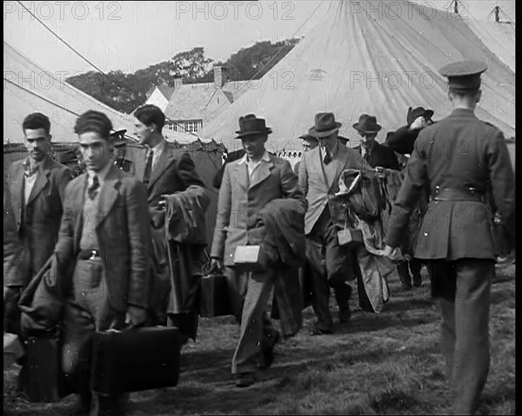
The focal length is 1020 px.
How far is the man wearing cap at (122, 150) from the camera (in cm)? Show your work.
Opposite edges: (117, 129), (125, 172)
Physical span ≈ 23.0 cm
Apparent span = √((125 − 117)² + (172 − 129)²) = 44 px
Distance from the camera = focal length × physical span / apparent span = 1020 × 23.0 / 44 = 533.2 cm
